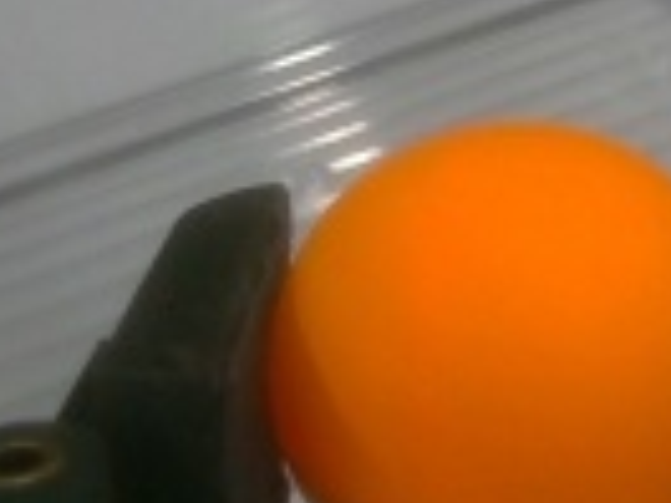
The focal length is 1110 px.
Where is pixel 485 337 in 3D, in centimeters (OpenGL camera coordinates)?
(1.0, -0.5, -7.0)

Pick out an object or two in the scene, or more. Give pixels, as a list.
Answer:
- clear bin (165, 73)

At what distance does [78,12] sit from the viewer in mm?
261

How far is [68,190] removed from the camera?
173mm

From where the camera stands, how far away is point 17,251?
18.3 centimetres

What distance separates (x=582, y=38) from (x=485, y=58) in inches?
0.77

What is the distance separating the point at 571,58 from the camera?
0.20 m

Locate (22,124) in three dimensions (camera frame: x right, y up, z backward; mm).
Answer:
(-77, 32, -278)

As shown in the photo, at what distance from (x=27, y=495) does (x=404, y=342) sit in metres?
0.03

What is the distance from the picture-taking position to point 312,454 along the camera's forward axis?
81mm

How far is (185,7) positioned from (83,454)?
0.21m

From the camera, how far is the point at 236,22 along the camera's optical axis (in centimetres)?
28.2

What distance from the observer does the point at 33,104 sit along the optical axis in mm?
274

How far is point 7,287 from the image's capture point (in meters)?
0.19
